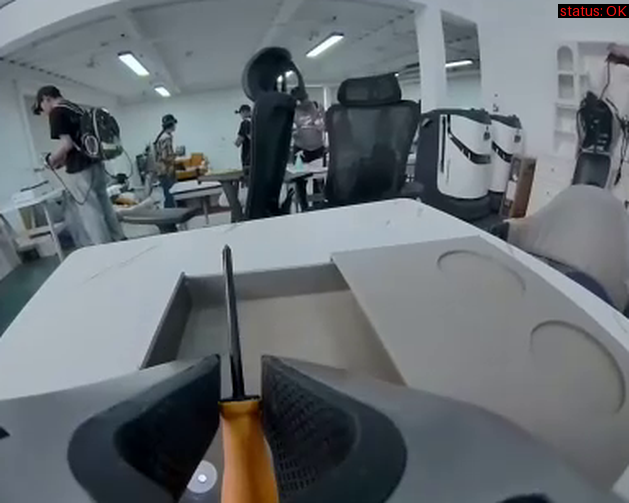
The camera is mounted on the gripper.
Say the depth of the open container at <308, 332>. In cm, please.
Approximately 21.1 cm.
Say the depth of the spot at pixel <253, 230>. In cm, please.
Approximately 41.2 cm.
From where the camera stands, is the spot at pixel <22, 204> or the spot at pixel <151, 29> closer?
The spot at pixel <22, 204>.
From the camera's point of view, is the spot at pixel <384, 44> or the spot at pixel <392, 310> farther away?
The spot at pixel <384, 44>.
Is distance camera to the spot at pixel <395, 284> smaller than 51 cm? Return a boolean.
True
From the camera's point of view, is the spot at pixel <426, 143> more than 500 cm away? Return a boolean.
False
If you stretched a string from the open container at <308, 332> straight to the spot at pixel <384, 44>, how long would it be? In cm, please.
Approximately 573.4 cm.
